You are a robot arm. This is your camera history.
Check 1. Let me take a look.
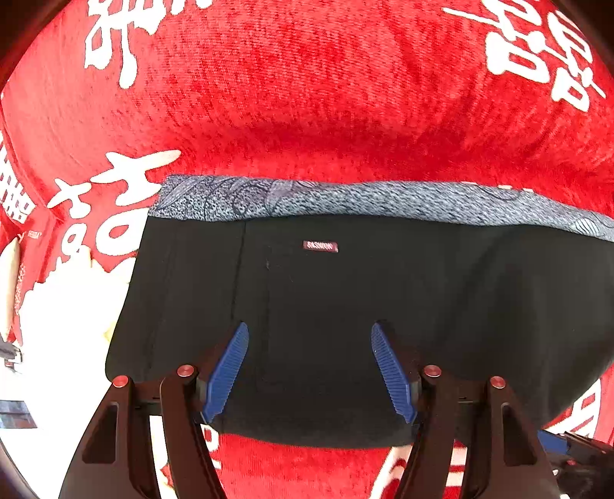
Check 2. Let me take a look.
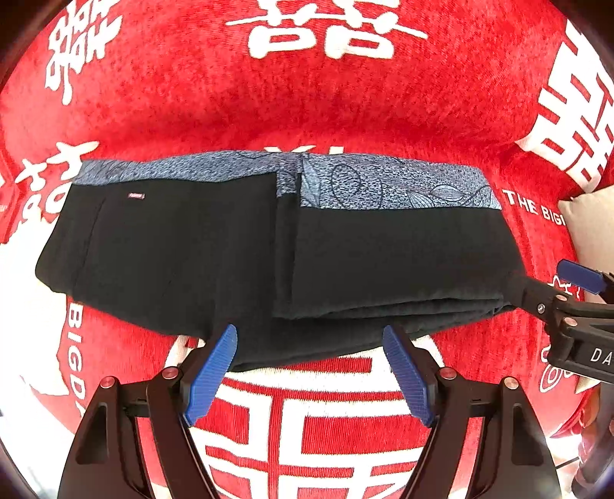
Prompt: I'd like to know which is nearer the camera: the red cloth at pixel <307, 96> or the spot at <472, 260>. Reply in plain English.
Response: Weighing the red cloth at pixel <307, 96> against the spot at <472, 260> for camera distance, the nearer is the spot at <472, 260>.

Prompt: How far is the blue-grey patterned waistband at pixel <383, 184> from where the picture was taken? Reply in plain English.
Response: In camera coordinates, the blue-grey patterned waistband at pixel <383, 184> has a depth of 18cm.

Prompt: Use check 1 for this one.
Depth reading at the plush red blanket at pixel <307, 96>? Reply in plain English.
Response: The plush red blanket at pixel <307, 96> sits 15cm from the camera.

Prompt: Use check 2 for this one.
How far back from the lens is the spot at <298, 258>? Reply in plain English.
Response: The spot at <298, 258> sits 17cm from the camera.

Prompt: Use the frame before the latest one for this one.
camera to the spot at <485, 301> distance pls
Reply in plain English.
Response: In camera coordinates, the spot at <485, 301> has a depth of 13cm.

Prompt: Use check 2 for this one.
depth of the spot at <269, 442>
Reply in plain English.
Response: The scene depth at the spot at <269, 442> is 16cm.

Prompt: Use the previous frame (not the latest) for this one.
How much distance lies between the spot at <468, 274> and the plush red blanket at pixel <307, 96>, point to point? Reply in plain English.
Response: The distance of the spot at <468, 274> from the plush red blanket at pixel <307, 96> is about 18cm.

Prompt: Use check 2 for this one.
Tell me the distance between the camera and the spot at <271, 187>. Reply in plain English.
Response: The scene depth at the spot at <271, 187> is 22cm.

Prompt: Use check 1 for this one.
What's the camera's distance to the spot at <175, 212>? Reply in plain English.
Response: The distance between the lens and the spot at <175, 212> is 17cm.

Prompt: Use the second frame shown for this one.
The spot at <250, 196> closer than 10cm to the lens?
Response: nope

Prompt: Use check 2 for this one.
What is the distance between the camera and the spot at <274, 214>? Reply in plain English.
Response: The z-distance from the camera to the spot at <274, 214> is 20cm.

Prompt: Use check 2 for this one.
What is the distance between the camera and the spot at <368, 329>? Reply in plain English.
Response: The z-distance from the camera to the spot at <368, 329> is 17cm.

